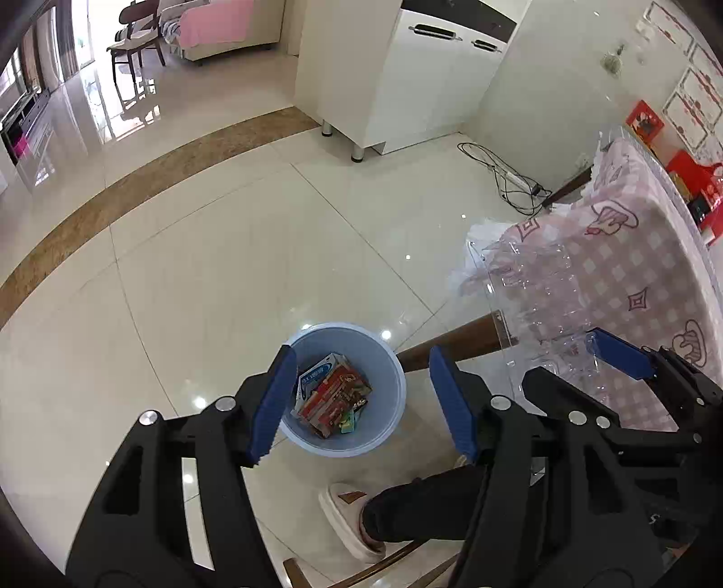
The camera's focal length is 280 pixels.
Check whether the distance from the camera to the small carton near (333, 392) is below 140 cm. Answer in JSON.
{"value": true}
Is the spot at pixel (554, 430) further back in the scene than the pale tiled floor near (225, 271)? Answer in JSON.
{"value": false}
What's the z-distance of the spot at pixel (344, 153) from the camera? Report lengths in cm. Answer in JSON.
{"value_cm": 113.2}
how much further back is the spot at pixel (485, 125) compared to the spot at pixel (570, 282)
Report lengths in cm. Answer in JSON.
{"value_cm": 114.6}
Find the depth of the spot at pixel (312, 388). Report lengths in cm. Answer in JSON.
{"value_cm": 60.1}
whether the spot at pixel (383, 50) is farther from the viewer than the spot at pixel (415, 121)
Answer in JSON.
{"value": false}
